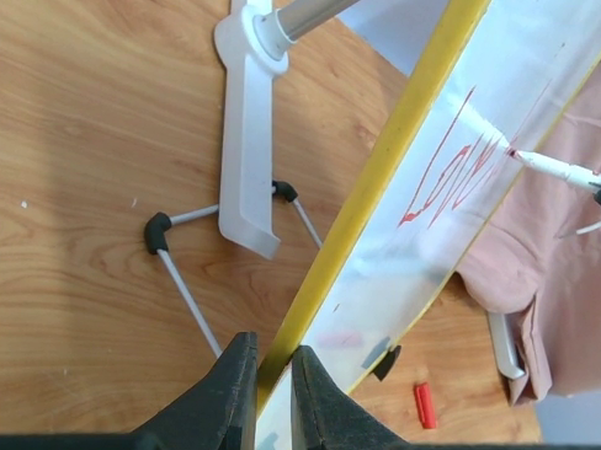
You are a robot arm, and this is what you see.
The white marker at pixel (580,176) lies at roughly 26.7 cm from the camera.
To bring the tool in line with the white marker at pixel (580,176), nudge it right.
